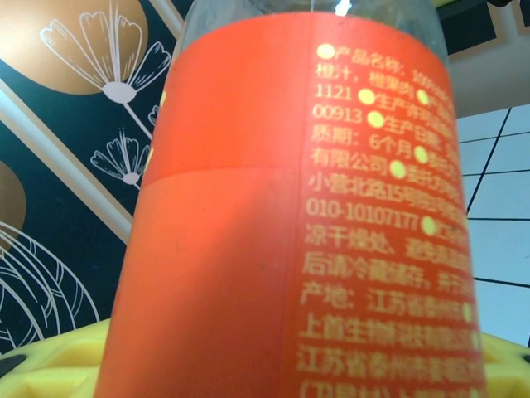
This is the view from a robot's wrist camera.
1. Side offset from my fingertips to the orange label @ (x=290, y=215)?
Right 3 mm.
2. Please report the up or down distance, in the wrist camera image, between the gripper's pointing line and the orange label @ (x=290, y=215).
Up 49 mm.
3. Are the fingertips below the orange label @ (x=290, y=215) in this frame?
Yes.
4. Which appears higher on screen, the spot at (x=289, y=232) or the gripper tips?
The spot at (x=289, y=232).
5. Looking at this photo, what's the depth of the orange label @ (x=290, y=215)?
49 mm.
